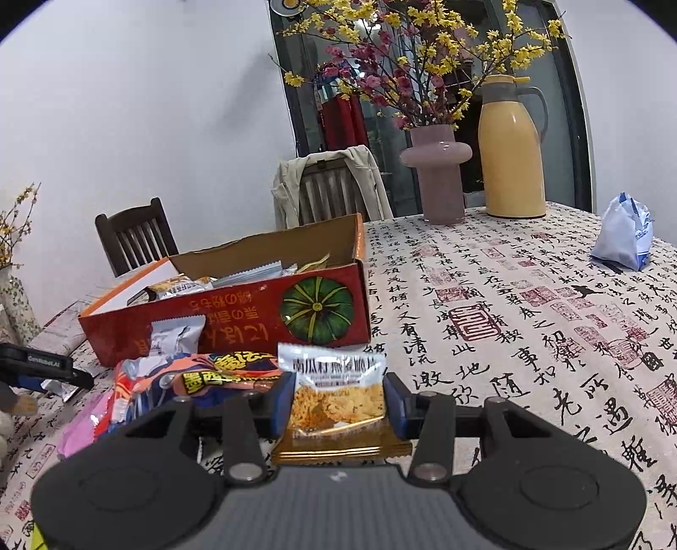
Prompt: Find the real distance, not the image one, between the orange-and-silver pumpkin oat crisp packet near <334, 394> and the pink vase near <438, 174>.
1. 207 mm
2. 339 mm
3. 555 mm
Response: 3. 555 mm

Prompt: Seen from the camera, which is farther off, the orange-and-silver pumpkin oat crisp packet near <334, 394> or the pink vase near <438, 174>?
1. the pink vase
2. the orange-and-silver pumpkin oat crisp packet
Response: 1. the pink vase

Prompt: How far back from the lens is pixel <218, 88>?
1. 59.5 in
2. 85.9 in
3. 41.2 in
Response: 1. 59.5 in

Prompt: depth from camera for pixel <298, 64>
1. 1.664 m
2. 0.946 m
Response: 1. 1.664 m

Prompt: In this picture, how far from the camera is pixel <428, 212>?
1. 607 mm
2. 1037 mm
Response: 1. 607 mm

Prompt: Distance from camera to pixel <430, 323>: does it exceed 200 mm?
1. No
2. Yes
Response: 2. Yes

